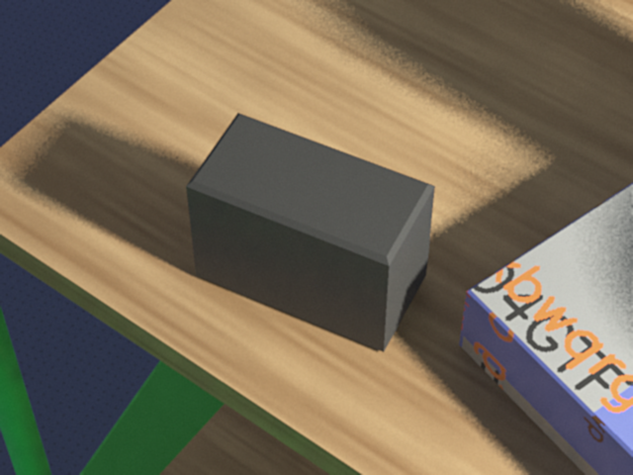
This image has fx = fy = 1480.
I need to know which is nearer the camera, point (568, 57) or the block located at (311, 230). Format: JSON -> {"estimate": "block located at (311, 230)"}
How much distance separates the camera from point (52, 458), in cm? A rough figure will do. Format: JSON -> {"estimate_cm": 166}
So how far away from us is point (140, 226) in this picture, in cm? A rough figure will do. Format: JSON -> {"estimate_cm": 43}
